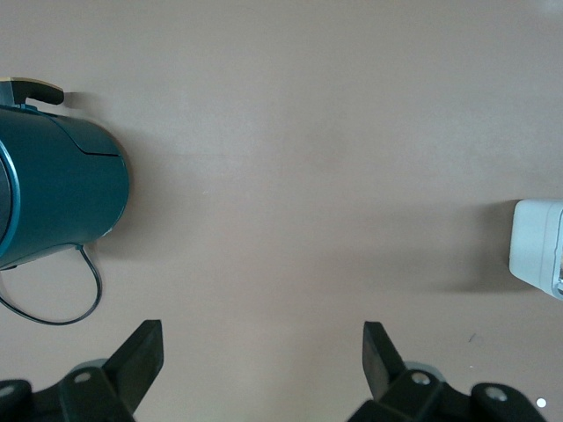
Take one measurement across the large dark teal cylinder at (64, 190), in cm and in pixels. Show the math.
True span ≈ 20.5 cm
Edge pixels: (64, 117), (64, 248)
Apparent span = 248 − 117 = 131 px
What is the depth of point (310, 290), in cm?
63.9
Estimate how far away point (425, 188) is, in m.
0.608
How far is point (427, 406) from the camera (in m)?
0.093
